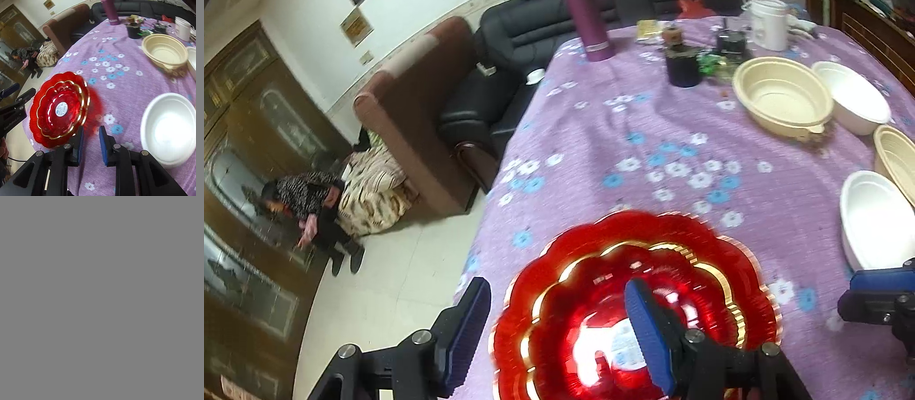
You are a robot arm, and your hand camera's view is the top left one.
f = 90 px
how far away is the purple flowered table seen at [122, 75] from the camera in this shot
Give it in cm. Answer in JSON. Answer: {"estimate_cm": 23.4}
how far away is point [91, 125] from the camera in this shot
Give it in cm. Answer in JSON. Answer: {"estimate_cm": 19.7}
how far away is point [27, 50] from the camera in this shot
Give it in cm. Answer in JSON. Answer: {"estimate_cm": 148.1}
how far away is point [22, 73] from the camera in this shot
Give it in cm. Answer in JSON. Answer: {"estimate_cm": 208.3}
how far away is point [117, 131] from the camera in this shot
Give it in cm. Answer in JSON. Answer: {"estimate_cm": 17.6}
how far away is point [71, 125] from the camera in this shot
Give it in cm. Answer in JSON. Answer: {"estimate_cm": 18.0}
